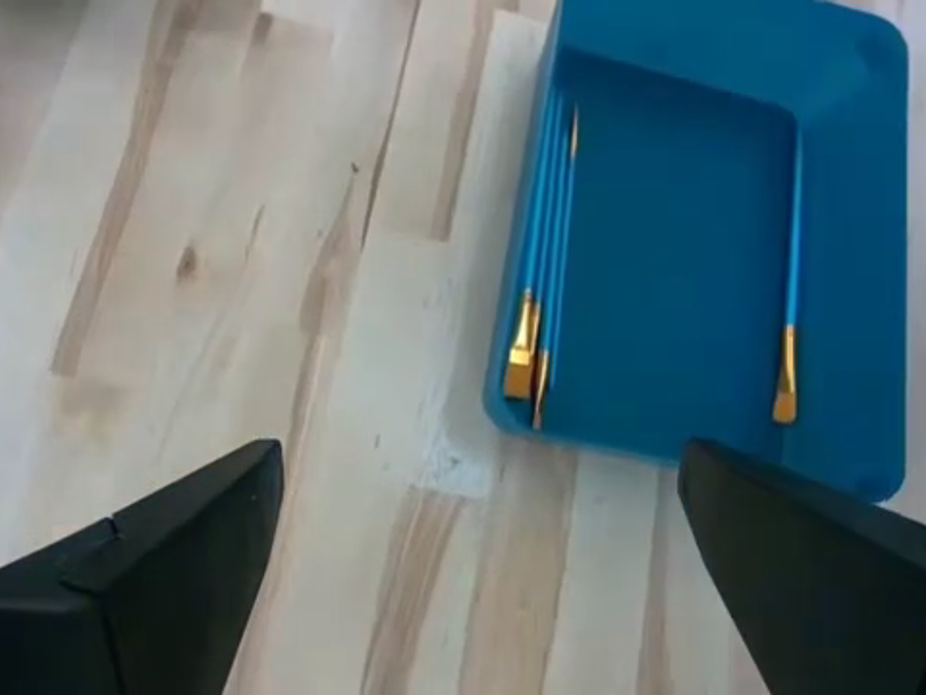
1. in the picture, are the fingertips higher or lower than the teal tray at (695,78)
In the picture, the fingertips appear lower than the teal tray at (695,78).
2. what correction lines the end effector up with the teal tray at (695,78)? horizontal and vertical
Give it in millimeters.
The offset is 151 millimeters to the right and 84 millimeters up.
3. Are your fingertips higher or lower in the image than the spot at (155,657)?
In the image, the fingertips appear higher than the spot at (155,657).
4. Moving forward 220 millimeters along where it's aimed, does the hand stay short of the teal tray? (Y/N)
Y.
